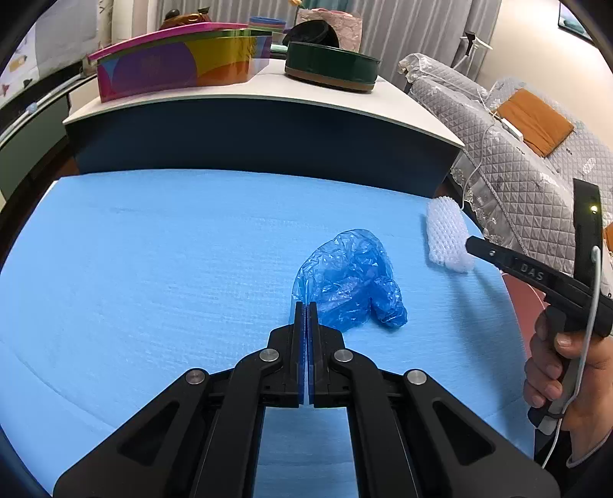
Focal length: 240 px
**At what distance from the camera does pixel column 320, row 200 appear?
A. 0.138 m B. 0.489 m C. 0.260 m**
C

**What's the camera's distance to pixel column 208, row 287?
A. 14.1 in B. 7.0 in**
B

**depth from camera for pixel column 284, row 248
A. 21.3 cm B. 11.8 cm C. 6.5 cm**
A

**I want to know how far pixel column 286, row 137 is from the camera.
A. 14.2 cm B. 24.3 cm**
B

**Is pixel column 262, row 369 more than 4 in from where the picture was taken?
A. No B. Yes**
A

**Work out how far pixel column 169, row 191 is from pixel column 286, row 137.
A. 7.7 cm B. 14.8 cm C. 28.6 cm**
B

